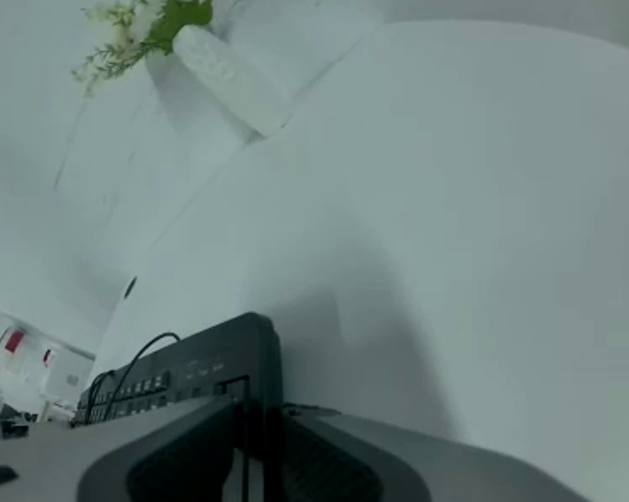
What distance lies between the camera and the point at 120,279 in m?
0.680

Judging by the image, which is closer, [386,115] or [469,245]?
[469,245]

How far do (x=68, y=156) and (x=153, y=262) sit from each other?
1.085 feet

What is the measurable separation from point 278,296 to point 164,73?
0.459 metres

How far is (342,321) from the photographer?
15.1cm

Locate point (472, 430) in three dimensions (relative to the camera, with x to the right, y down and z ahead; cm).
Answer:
(6.7, 6.8, 8.4)

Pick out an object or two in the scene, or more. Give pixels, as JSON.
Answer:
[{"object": "keyboard", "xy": [195, 352]}]

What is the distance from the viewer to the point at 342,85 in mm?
330

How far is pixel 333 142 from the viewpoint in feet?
0.865

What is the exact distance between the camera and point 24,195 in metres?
0.418

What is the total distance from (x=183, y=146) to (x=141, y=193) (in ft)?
0.546

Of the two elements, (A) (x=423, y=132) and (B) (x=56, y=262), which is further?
(B) (x=56, y=262)

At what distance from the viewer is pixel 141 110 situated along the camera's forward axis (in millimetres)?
393

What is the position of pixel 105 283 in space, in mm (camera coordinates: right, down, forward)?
(-703, 99, 679)

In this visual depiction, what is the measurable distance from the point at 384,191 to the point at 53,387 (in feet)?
5.577

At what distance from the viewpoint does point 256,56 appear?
1.239 feet

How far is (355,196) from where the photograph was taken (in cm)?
20.0

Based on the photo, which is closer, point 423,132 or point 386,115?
point 423,132
